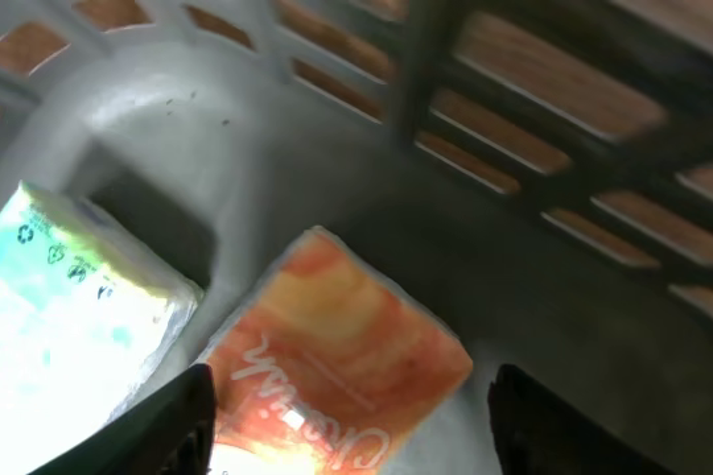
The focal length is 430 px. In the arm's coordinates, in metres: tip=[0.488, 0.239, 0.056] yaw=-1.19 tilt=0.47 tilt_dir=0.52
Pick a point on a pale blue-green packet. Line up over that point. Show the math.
Pale blue-green packet: at (49, 310)
Going straight down, the gripper lands at: (345, 386)
Offset right in the picture ~ -0.071 m
Offset up in the picture ~ 0.016 m
Picture right, in the arm's axes = (cos(yaw), sin(yaw)) = (cos(-1.19), sin(-1.19)) = (0.372, -0.928)
Picture up, in the arm's axes = (-sin(yaw), cos(yaw)) = (0.928, 0.372)
Move = offset right * picture right + offset up * picture up = -0.071 * (0.372, -0.928) + 0.016 * (0.928, 0.372) = (-0.012, 0.072) m
Target = tip + move = (0.488, 0.239) + (-0.012, 0.072) = (0.476, 0.311) m
Length of the move = sqrt((-0.012)**2 + 0.072**2) = 0.073 m
Lined up to begin with (within 0.02 m)? 0.073 >= 0.02, so no
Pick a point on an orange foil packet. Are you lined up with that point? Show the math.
Orange foil packet: at (346, 350)
Going straight down, the gripper lands at: (345, 386)
Offset right in the picture ~ 0.000 m
Offset up in the picture ~ 0.009 m
Picture right, in the arm's axes = (cos(yaw), sin(yaw)) = (cos(-1.19), sin(-1.19)) = (0.372, -0.928)
Picture up, in the arm's axes = (-sin(yaw), cos(yaw)) = (0.928, 0.372)
Move = offset right * picture right + offset up * picture up = 0.000 * (0.372, -0.928) + 0.009 * (0.928, 0.372) = (0.008, 0.003) m
Target = tip + move = (0.488, 0.239) + (0.008, 0.003) = (0.496, 0.242) m
Length of the move = sqrt(0.008**2 + 0.003**2) = 0.009 m
Lined up (within 0.02 m)? 0.009 < 0.02, so yes
